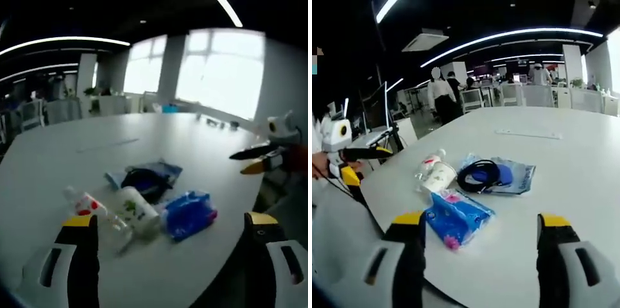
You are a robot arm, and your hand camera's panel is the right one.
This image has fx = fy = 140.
Which one is closer to the lens, the spot at pixel <525, 217> or the spot at pixel <479, 43>, in this image? Return JSON. -> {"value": "spot at pixel <525, 217>"}
What's the depth to the thin flat strip at pixel <528, 133>? Report lengths in inches. Return JSON. -> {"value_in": 20.9}
What's the spatial distance between the spot at pixel <481, 99> and the thin flat strip at pixel <528, 133>? Report lengths in inches. Return JSON. -> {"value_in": 102.1}
From where the camera stands, is the spot at pixel <436, 206> or the spot at pixel <518, 134> closer? Return JSON. -> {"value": "spot at pixel <436, 206>"}
What's the depth to the spot at pixel <481, 99>? Report lengths in inches. Return JSON. -> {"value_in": 112.4}
What's the range from the camera to the spot at pixel <416, 125>? Report lengths in inches. Return JSON. -> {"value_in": 182.6}
